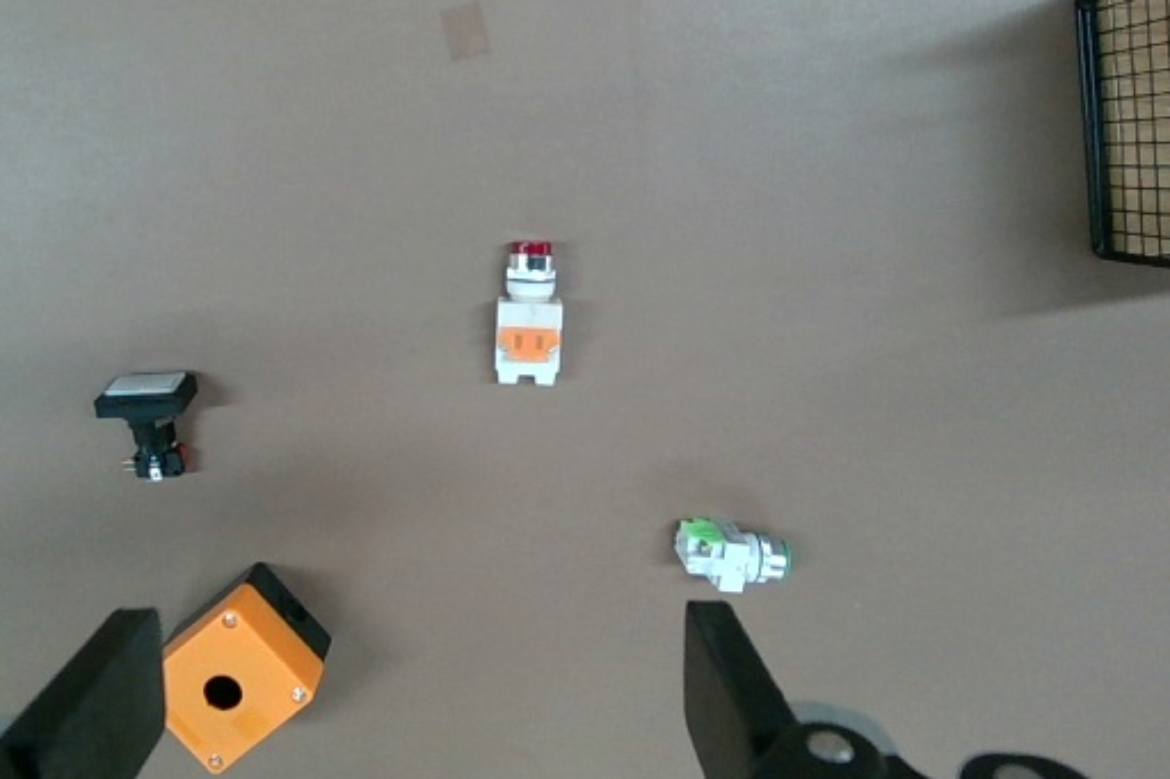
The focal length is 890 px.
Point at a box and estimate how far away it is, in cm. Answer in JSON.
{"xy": [245, 668], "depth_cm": 49.6}
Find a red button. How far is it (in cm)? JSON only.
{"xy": [531, 316], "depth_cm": 50.8}
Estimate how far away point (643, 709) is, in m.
0.569
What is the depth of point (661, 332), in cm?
53.2
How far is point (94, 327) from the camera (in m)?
0.532
